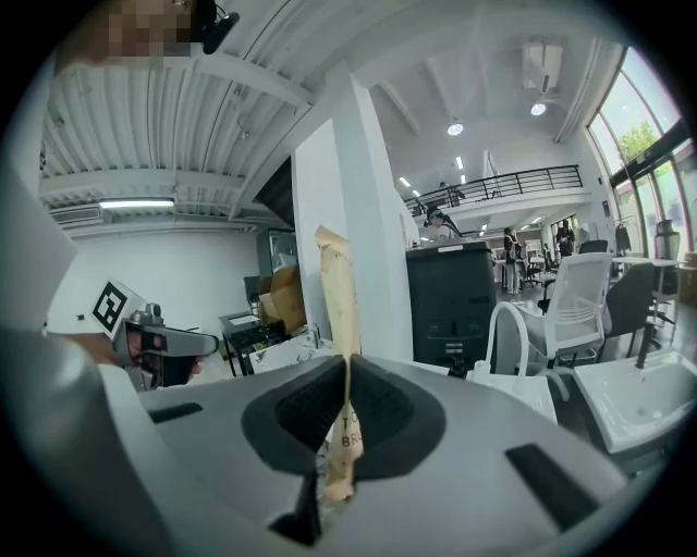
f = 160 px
From this vantage point, how far off is the surface at [451, 319]? (Unit: mm)
835

What's the camera depth reading for the toiletry packet at [340, 317]? (Unit: mm)
117

Give me the range from the camera to the surface at [415, 272]. (Unit: mm)
918

Hey, which is nearer the camera, the surface at [252, 209] or the surface at [488, 313]?
surface at [488, 313]

Is the surface at [378, 292] nearer the camera than the surface at [482, 200], or is it the reverse?
surface at [378, 292]

